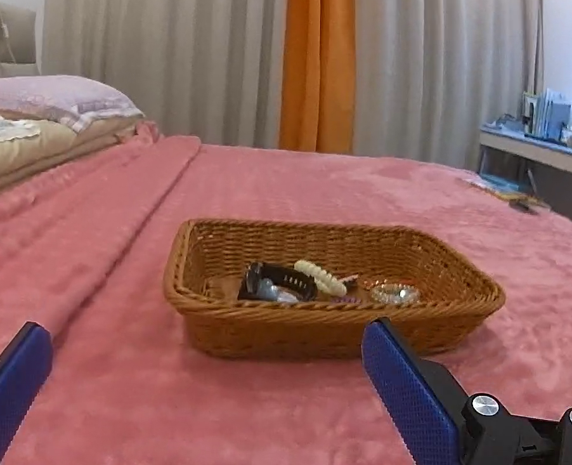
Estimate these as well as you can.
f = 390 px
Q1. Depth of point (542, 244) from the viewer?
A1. 654 millimeters

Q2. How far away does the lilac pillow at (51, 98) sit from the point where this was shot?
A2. 734 millimeters

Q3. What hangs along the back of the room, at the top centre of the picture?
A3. Curtains

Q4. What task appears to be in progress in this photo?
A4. A gripper appears to be approaching a container of small accessories, possibly to pick something up.

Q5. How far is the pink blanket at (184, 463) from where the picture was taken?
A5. 185 millimeters

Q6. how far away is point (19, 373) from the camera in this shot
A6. 77 millimeters

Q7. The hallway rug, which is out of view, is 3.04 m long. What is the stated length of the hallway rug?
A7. 3.04 m

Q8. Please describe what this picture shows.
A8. A brown wicker basket holding a few small accessories rests on a pink bedspread, with grey and orange curtains behind it and gripper fingers in the foreground.

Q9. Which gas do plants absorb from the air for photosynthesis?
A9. Carbon dioxide

